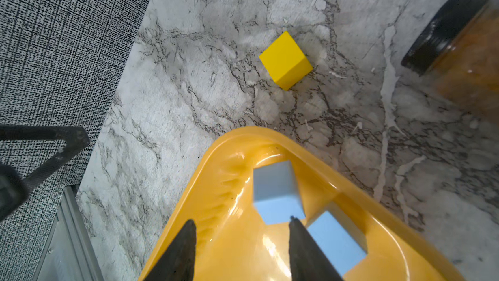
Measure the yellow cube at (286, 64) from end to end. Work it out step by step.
True span: about 3.9 cm
Opposite edges: (271, 44), (299, 80)
Span in the image = sqrt((299 - 271)^2 + (80 - 44)^2) = 46 px
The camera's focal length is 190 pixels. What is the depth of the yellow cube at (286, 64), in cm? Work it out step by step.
Depth = focal length * true span / span in the image = 190 * 3.9 / 46 = 16.1 cm
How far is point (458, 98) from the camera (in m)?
0.106
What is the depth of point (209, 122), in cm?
24.0
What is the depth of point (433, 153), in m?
0.131
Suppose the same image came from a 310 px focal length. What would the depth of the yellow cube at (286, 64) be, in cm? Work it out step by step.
Depth = focal length * true span / span in the image = 310 * 3.9 / 46 = 26.3 cm
